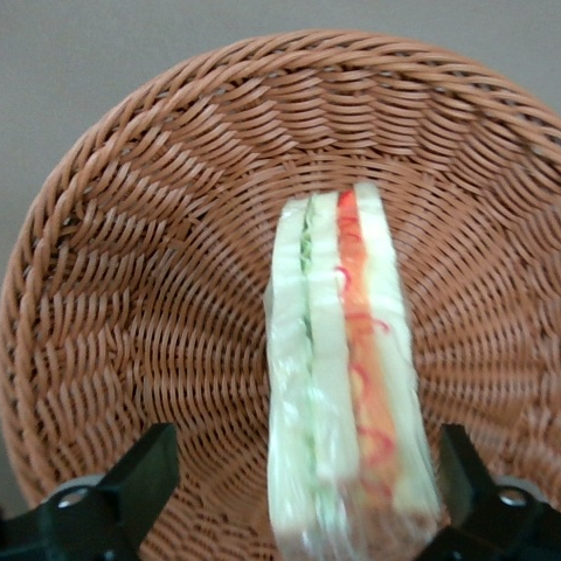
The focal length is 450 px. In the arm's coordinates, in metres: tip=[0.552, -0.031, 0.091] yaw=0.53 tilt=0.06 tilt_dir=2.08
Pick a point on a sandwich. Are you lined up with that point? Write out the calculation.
Sandwich: pixel (343, 380)
Going straight down, the gripper lands at: (312, 431)
Error right in the image ≈ 0.012 m
Error up in the image ≈ 0.026 m
Image right, in the arm's axes = (cos(yaw), sin(yaw)) = (cos(0.53), sin(0.53)) = (0.863, 0.506)
Image up, in the arm's axes = (-sin(yaw), cos(yaw)) = (-0.506, 0.863)
Move = error right × image right + error up × image up = 0.012 × (0.863, 0.506) + 0.026 × (-0.506, 0.863) = (-0.003, 0.029) m
Goal = tip + move = (0.552, -0.031) + (-0.003, 0.029) = (0.549, -0.002) m
Length of the move = √((-0.003)² + 0.029²) = 0.029 m
Lined up (within 0.02 m)? 0.029 ≥ 0.02, so no
